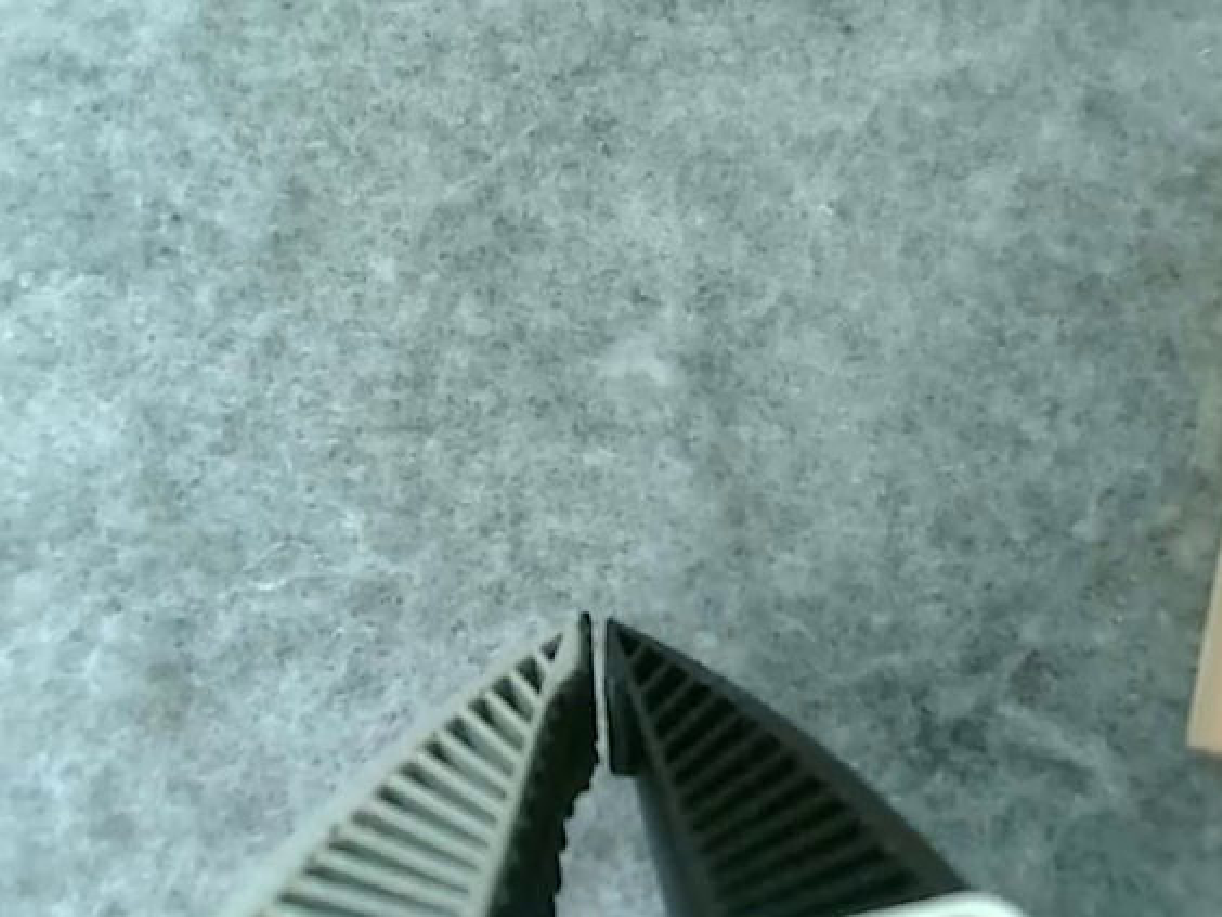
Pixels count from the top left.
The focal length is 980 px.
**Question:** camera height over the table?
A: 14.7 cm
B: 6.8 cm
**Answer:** A

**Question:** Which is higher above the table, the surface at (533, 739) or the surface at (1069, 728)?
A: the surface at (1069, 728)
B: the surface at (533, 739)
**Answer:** B

